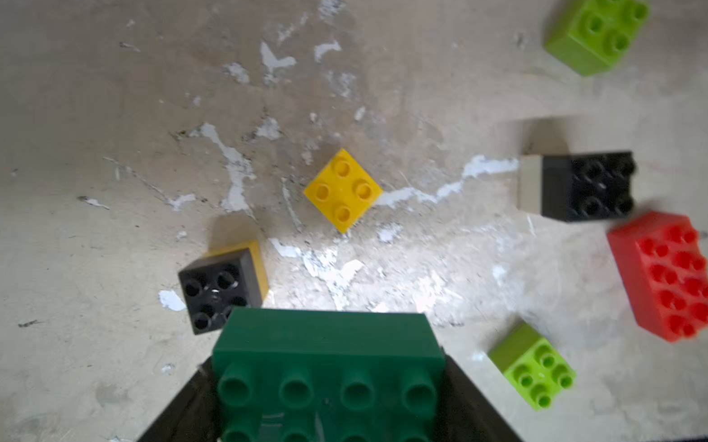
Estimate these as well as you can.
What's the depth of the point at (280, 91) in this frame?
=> About 171 millimetres.
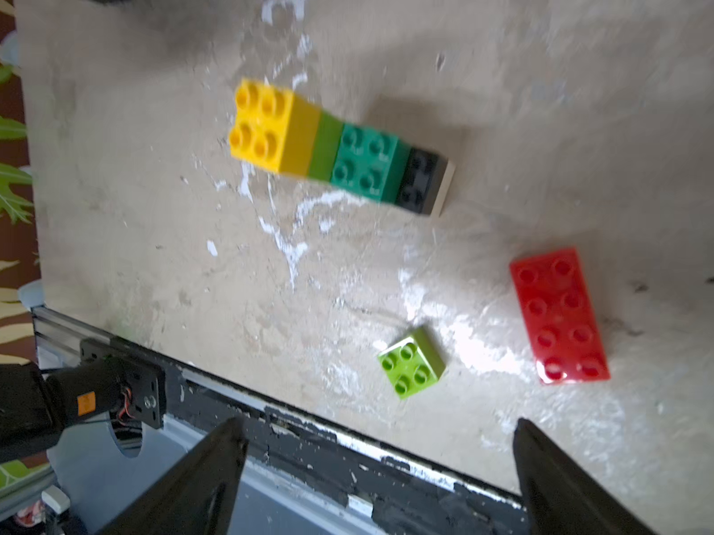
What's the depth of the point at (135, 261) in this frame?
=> About 387 millimetres.
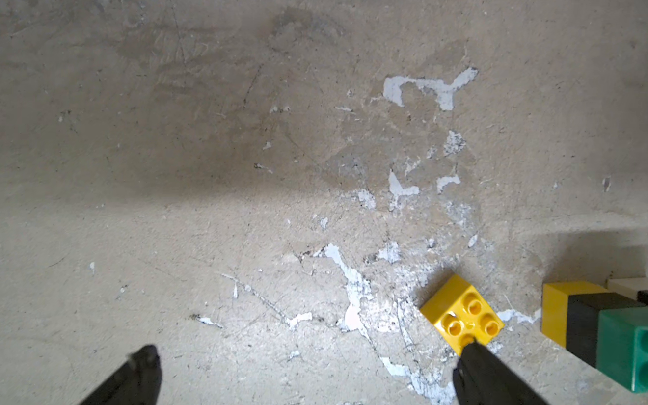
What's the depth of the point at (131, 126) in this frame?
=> About 177 millimetres.
